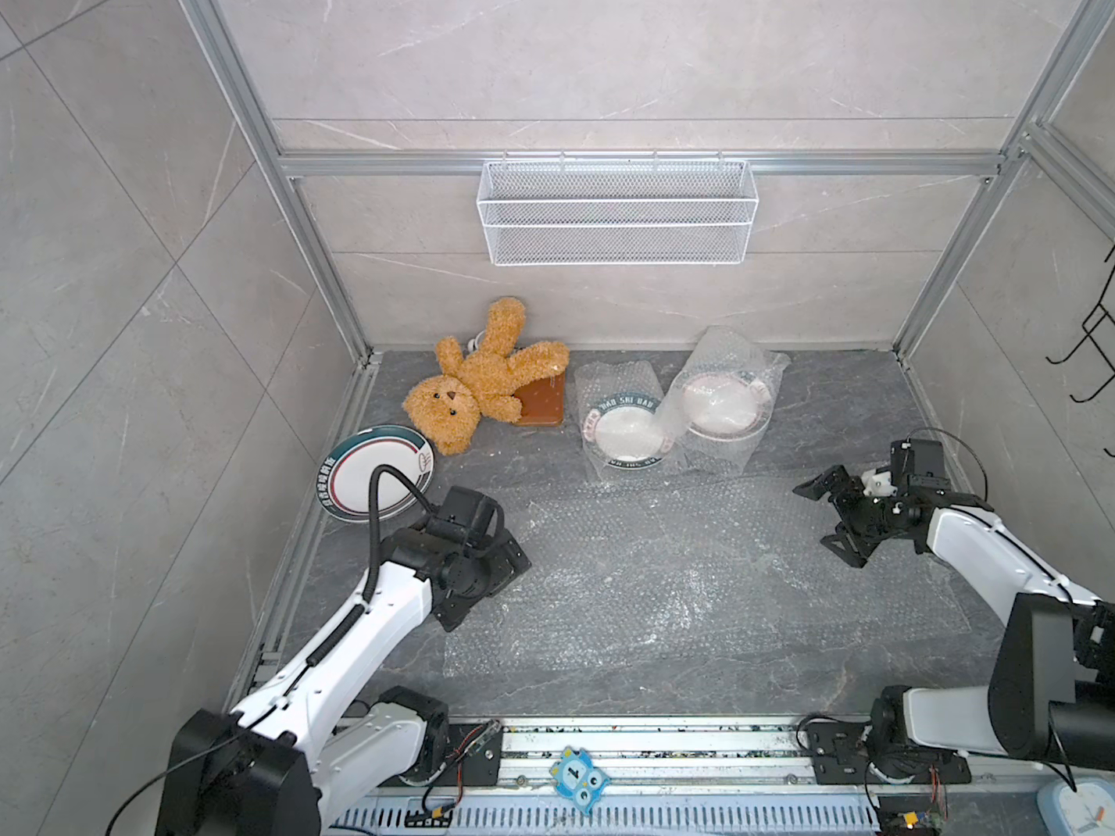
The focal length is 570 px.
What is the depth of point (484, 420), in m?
1.08
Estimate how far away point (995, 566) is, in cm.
52.8
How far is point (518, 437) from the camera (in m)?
1.08
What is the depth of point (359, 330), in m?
1.21
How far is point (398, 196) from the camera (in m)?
0.99
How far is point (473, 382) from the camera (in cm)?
106.5
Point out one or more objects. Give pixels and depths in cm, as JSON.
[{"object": "brown teddy bear", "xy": [445, 406], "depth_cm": 101.9}, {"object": "white wire mesh basket", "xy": [654, 202], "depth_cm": 87.3}, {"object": "brown wooden block", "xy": [543, 398], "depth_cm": 110.7}]
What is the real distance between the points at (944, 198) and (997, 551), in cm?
71.5
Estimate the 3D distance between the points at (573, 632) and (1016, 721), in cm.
55.3
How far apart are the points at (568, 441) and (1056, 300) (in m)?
0.82
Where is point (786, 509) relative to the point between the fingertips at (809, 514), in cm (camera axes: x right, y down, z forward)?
-1.2, 0.8, 7.6
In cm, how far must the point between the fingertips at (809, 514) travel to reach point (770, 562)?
9.8
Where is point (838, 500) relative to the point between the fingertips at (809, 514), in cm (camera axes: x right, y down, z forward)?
0.4, -4.1, -10.4
